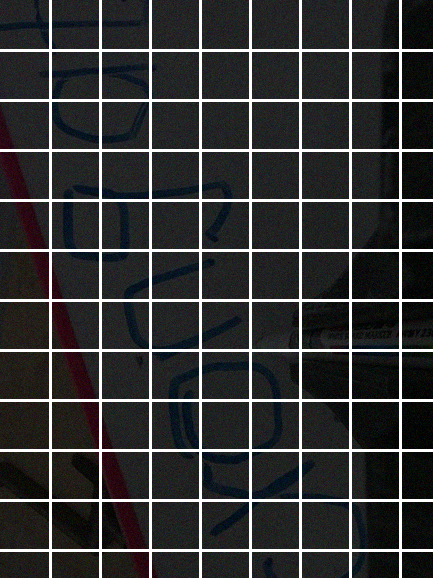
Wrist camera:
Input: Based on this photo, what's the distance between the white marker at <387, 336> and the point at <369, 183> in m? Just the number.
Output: 0.143
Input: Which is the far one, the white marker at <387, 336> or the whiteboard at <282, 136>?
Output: whiteboard
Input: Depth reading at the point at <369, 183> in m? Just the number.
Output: 0.219
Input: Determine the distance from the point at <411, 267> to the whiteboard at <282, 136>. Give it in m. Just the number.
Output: 0.181
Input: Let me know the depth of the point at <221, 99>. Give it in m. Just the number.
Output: 0.208
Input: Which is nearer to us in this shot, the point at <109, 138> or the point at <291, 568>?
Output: point at <291, 568>
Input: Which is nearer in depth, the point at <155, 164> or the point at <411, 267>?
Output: point at <411, 267>
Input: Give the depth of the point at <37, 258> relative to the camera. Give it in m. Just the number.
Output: 0.164
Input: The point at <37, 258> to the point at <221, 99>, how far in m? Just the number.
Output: 0.106
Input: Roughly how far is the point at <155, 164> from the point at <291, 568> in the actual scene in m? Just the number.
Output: 0.163
